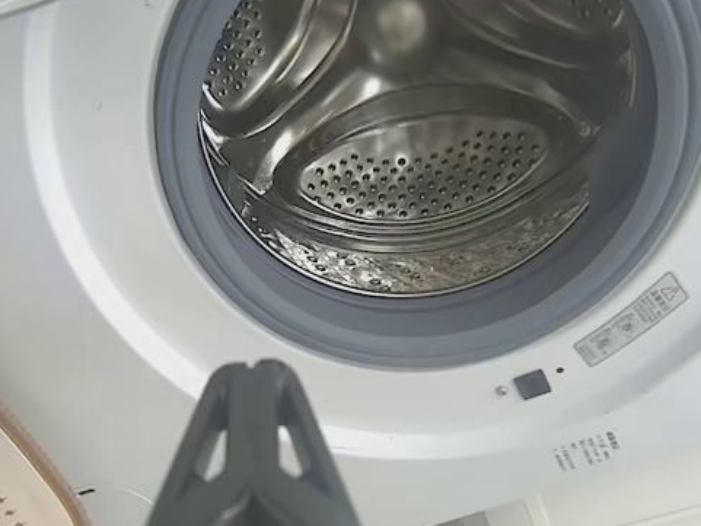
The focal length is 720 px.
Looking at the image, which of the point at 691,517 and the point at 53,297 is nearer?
the point at 53,297

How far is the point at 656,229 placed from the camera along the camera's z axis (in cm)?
49.1

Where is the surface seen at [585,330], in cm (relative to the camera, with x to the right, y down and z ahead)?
(16.8, 5.0, 53.3)

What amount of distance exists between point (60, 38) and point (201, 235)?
0.154 metres

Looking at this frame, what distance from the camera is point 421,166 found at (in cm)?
88.0

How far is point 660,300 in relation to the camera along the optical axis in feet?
1.697

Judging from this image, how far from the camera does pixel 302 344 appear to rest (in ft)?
1.787

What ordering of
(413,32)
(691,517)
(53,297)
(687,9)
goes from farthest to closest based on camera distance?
1. (691,517)
2. (413,32)
3. (53,297)
4. (687,9)

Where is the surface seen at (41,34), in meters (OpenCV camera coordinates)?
(-0.190, -0.140, 0.434)

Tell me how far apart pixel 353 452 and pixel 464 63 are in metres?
0.464

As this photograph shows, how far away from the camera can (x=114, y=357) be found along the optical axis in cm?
53.5

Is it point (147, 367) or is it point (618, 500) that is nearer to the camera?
point (147, 367)

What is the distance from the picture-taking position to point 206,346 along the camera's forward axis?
0.545 metres

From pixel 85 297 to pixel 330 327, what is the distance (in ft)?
0.603

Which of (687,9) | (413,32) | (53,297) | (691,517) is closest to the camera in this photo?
(687,9)

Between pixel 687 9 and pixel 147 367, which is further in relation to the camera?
pixel 147 367

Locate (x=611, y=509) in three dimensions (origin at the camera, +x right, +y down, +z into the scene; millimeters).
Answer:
(687, 654, 1897)

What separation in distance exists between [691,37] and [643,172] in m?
0.083

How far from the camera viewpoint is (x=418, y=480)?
584 millimetres

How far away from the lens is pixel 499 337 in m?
0.540

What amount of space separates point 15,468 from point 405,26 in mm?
591

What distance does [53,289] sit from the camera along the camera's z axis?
50.7 centimetres

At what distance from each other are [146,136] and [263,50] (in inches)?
14.23
